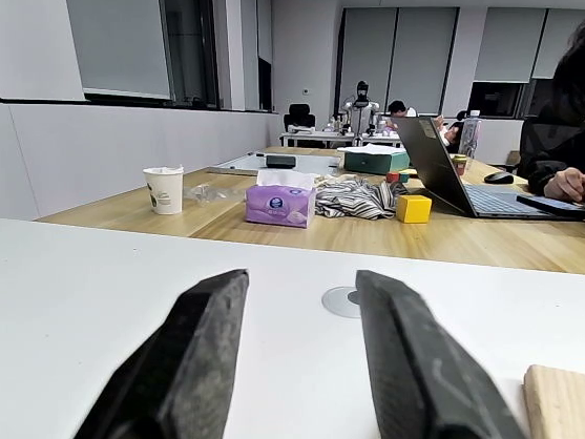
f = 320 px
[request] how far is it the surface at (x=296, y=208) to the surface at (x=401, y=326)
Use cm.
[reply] Straight line: 50.7cm.
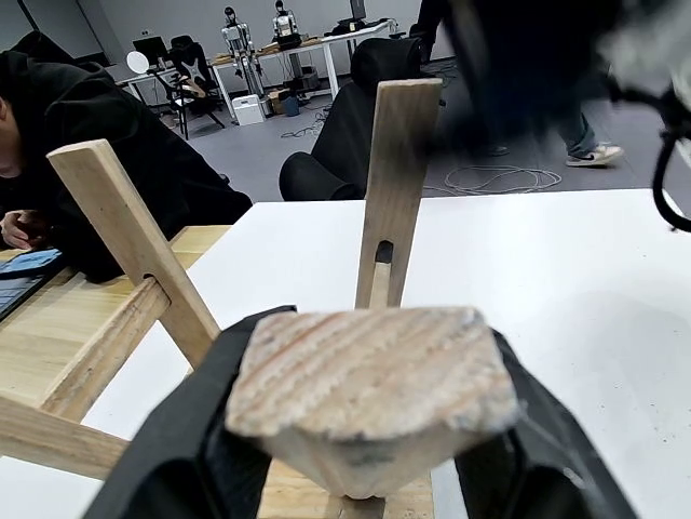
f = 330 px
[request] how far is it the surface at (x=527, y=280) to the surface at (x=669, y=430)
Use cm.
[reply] Straight line: 17.1cm.
